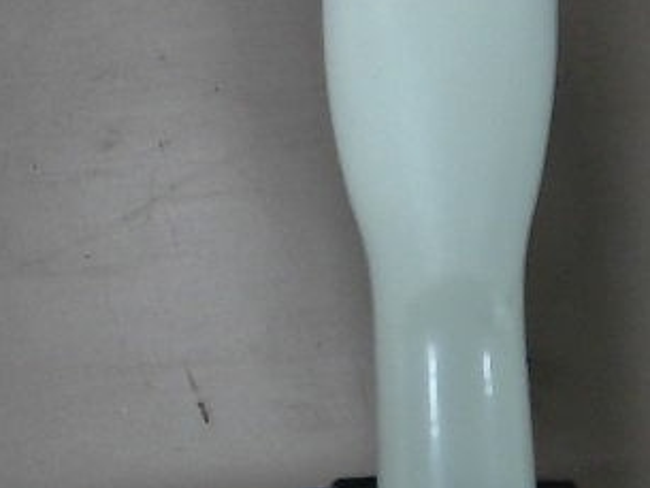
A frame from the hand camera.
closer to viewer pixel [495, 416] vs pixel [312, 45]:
Pixel [495, 416].
